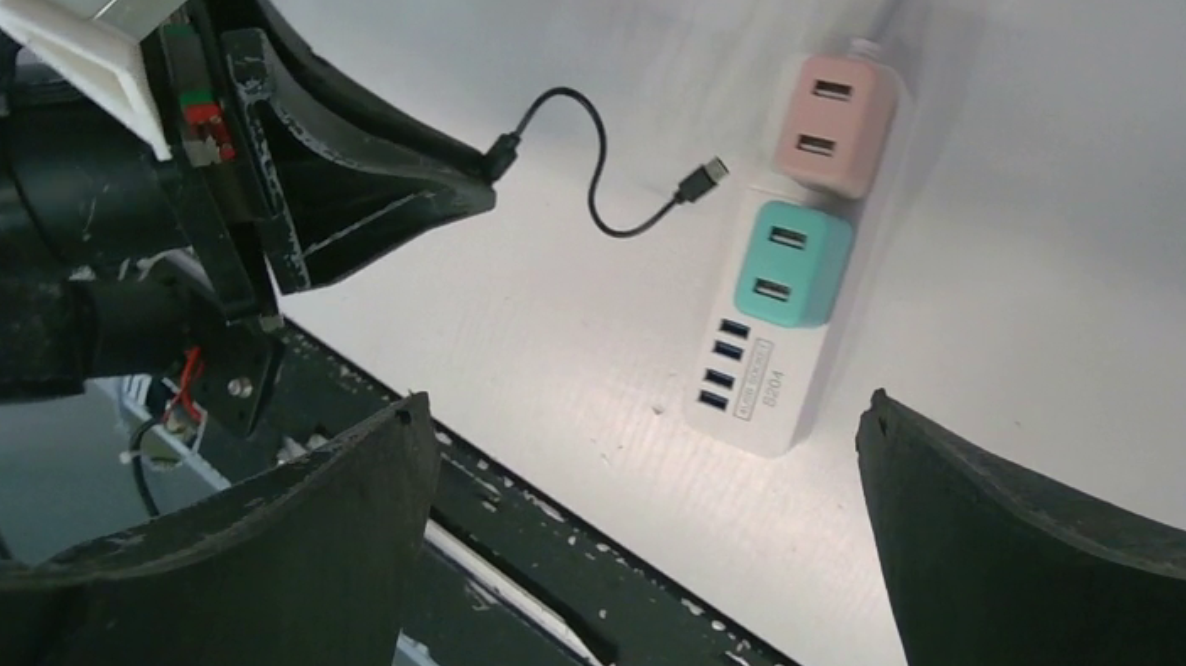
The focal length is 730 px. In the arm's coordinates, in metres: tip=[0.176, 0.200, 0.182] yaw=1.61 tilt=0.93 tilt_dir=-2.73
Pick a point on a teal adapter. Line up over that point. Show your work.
Teal adapter: pixel (800, 243)
Spot straight below the gripper: (818, 349)
Offset right in the picture ≈ 0.003 m
Offset up in the picture ≈ 0.038 m
Picture right, in the arm's axes = (cos(yaw), sin(yaw)) = (cos(1.61), sin(1.61)) = (-0.039, 0.999)
Picture up, in the arm's axes = (-sin(yaw), cos(yaw)) = (-0.999, -0.039)
Move = offset right × picture right + offset up × picture up = 0.003 × (-0.039, 0.999) + 0.038 × (-0.999, -0.039) = (-0.038, 0.002) m
New position = tip + move = (0.176, 0.200) + (-0.038, 0.002) = (0.138, 0.202) m
Length of the move = √((-0.038)² + 0.002²) = 0.038 m
Already lined up (within 0.02 m)? 0.038 ≥ 0.02, so no
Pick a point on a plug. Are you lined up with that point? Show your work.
Plug: pixel (846, 88)
Spot straight below the gripper: (818, 349)
Offset right in the picture ≈ 0.018 m
Offset up in the picture ≈ 0.087 m
Picture right, in the arm's axes = (cos(yaw), sin(yaw)) = (cos(1.61), sin(1.61)) = (-0.039, 0.999)
Picture up, in the arm's axes = (-sin(yaw), cos(yaw)) = (-0.999, -0.039)
Move = offset right × picture right + offset up × picture up = 0.018 × (-0.039, 0.999) + 0.087 × (-0.999, -0.039) = (-0.088, 0.015) m
New position = tip + move = (0.176, 0.200) + (-0.088, 0.015) = (0.088, 0.215) m
Length of the move = √((-0.088)² + 0.015²) = 0.089 m
Lined up (within 0.02 m)? 0.089 ≥ 0.02, so no
